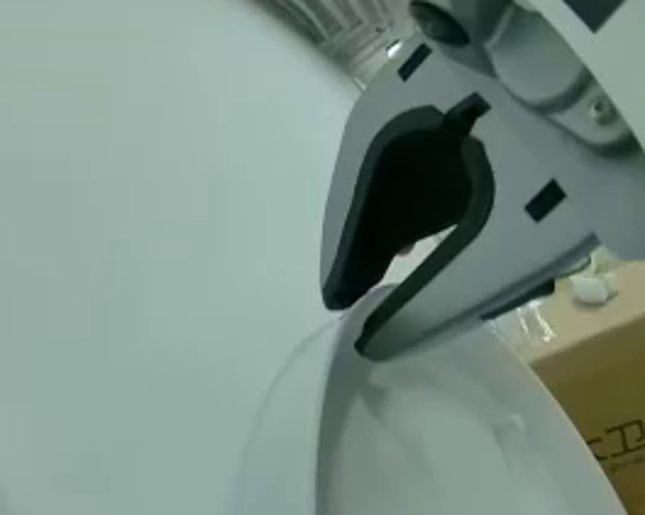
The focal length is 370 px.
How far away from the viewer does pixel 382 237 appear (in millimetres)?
167

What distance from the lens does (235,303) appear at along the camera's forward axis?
0.407m

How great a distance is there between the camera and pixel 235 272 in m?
0.443

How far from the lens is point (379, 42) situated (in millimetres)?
4596

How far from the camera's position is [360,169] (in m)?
0.159

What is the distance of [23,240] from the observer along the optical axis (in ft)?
0.806

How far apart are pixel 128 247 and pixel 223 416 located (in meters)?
0.186

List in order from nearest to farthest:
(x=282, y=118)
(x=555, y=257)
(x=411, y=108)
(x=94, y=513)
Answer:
(x=555, y=257) → (x=411, y=108) → (x=94, y=513) → (x=282, y=118)

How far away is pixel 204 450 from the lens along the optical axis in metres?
0.262

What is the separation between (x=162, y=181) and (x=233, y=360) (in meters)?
0.237

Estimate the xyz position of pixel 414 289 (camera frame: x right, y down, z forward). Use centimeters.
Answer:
(3.1, 1.0, 12.8)

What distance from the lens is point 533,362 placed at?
0.628m

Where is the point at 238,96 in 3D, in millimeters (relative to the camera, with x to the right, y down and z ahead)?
(-180, -374, 847)

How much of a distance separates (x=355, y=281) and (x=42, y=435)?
0.697 feet

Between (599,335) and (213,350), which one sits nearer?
(213,350)

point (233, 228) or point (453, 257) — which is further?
point (233, 228)

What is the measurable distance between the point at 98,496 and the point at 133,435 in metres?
0.053

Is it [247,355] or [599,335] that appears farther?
[599,335]

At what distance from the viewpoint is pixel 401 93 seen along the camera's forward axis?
0.460 ft

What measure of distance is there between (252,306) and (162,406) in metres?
0.187

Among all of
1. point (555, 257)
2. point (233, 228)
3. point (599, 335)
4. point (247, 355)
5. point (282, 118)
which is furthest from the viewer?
point (282, 118)

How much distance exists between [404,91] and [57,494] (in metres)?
0.275

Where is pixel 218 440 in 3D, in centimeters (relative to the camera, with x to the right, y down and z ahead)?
(-8.8, 15.4, 27.9)
